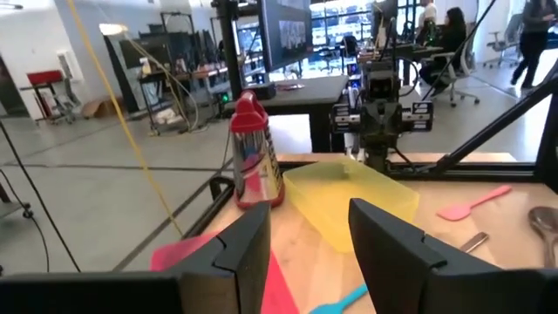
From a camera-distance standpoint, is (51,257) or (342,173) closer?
(342,173)

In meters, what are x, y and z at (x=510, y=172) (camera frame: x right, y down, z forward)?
(0.532, 0.028, 0.648)

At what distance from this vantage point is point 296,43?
4.103 ft

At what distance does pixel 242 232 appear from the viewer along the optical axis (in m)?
0.077

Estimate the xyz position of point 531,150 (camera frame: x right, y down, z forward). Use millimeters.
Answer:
(2194, -86, 2449)

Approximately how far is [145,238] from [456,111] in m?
3.821

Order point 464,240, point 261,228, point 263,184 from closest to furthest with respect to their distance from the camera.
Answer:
point 261,228, point 464,240, point 263,184

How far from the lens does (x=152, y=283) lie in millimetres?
36

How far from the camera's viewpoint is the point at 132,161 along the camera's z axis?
11.615 feet

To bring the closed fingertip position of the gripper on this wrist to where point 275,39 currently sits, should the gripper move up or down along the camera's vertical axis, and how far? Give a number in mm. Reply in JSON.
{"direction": "up", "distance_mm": 452}

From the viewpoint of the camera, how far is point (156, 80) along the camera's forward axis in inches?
176.26

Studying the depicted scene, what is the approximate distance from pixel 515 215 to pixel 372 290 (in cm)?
61.9

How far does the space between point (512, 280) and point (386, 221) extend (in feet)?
0.143

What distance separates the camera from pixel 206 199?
2.524m

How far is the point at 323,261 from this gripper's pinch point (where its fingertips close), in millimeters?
412

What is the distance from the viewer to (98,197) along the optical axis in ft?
9.060

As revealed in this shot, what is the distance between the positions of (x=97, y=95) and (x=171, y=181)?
153.05 inches

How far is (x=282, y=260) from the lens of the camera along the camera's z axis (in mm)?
501

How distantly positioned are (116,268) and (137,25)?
4.791 m

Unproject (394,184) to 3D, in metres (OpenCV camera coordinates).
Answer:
(0.229, 0.049, 0.569)

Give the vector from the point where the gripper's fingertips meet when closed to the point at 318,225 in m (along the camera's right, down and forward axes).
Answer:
(0.063, 0.108, 0.442)

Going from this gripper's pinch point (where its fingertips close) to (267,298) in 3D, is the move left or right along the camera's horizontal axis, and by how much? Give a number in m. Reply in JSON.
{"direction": "left", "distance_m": 0.031}

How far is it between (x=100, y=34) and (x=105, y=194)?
12.201 ft

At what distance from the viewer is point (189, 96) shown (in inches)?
179.00

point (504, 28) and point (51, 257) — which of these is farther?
point (504, 28)

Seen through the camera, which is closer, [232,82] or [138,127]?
[232,82]

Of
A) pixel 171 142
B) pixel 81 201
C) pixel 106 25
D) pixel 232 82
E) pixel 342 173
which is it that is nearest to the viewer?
pixel 342 173
